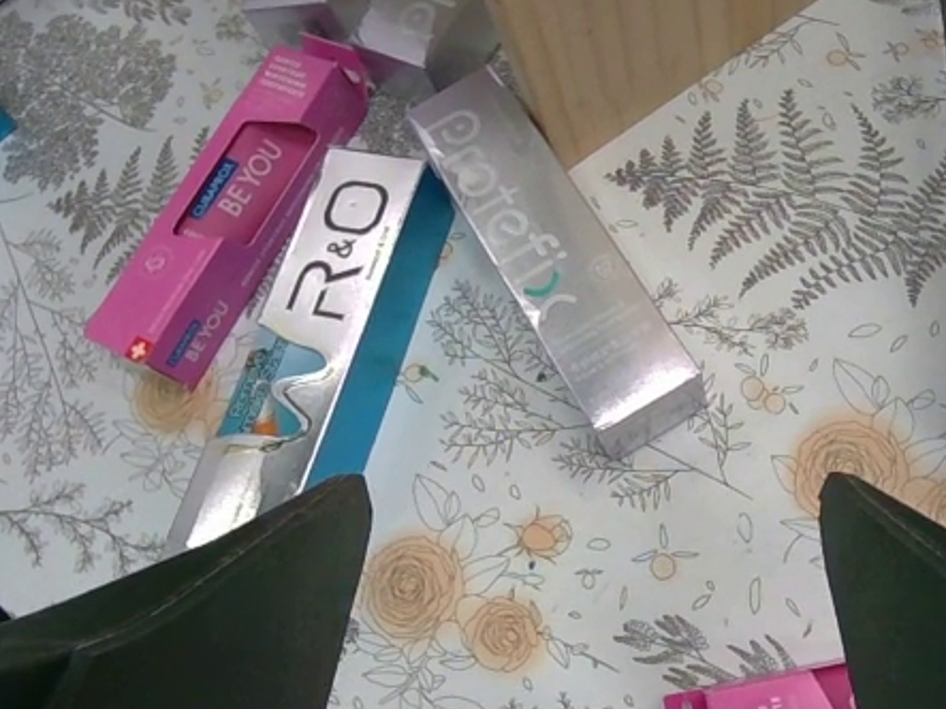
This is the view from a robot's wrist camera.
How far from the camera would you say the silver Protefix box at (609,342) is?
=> Depth: 12 inches.
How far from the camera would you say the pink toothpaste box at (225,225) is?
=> Depth: 14 inches.
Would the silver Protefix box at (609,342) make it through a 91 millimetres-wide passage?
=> yes
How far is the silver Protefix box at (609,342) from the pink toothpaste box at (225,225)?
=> Looks like 7 inches.
